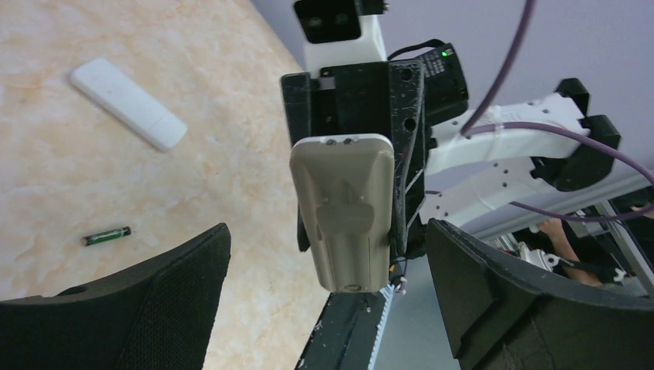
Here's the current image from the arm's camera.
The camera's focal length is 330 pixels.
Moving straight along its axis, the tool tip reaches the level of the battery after 3.5 inches.
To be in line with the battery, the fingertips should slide 9.2 inches to the left.
